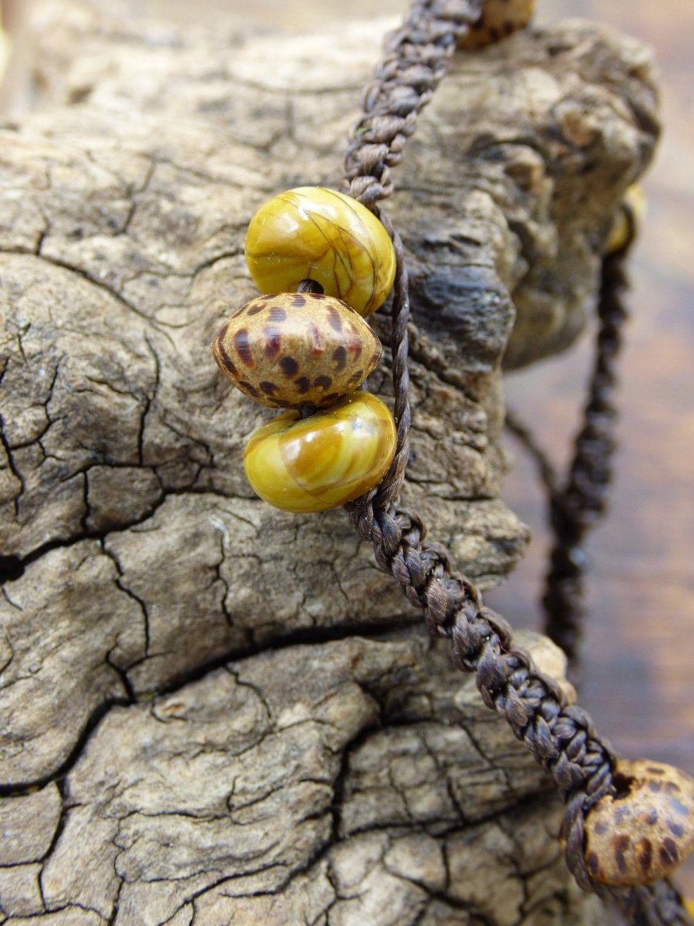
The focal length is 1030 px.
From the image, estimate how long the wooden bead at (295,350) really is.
1.1 centimeters.
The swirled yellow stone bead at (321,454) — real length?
1.0 centimeters.
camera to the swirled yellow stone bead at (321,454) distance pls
6.7 centimeters.
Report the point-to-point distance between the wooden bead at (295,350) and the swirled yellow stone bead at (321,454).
0.7 centimeters.
